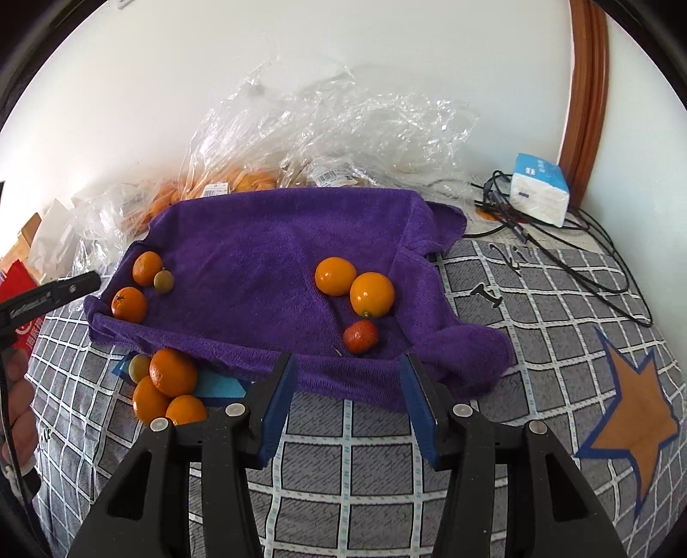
depth at the point at <418, 170>:
333 mm
nearest to cam (the point at <176, 343>|the point at <265, 433>):
the point at <265, 433>
the point at <458, 213> camera depth:
261 mm
farther from camera (the point at <181, 111> vs the point at <402, 301>):
the point at <181, 111>
direct distance the point at <402, 301>–the point at <176, 343>:
170 mm
the point at <304, 85> depth estimate:
299 mm
real distance the point at <181, 111> to the point at <304, 85>:
227 mm
